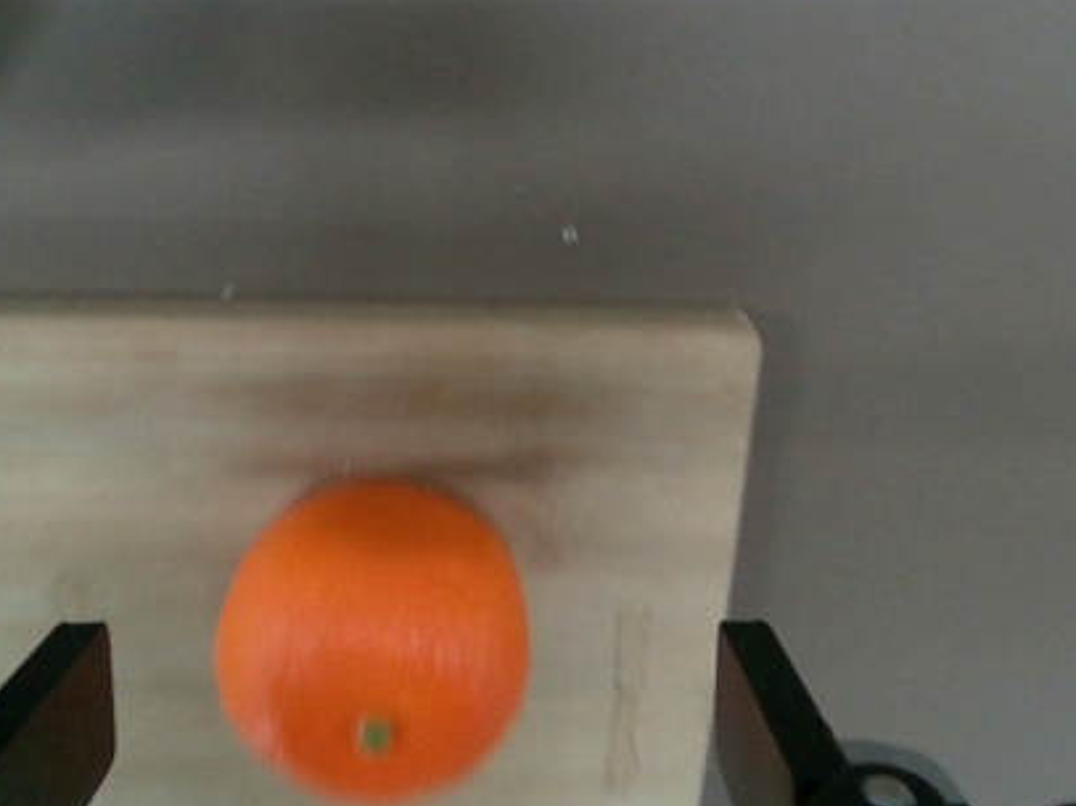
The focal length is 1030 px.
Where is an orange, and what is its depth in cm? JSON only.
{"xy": [371, 635], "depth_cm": 22.1}
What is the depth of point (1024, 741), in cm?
32.3
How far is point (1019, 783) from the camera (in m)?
0.329
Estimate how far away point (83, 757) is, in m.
0.140
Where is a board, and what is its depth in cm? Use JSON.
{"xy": [635, 432], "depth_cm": 26.3}
